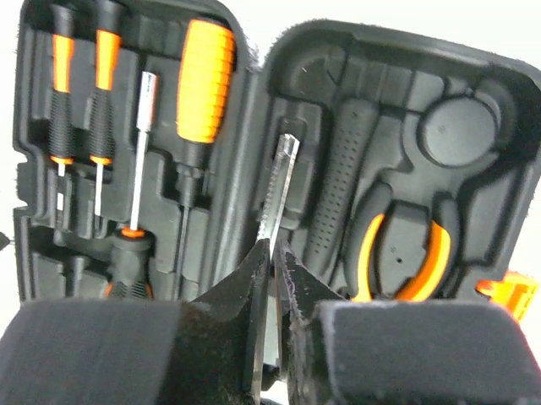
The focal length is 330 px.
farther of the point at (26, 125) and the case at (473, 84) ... point at (26, 125)
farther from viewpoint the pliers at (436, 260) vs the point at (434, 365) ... pliers at (436, 260)
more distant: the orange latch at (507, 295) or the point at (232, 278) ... orange latch at (507, 295)
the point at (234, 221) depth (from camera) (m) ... 0.19
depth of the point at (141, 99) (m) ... 0.19
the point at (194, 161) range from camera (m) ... 0.19
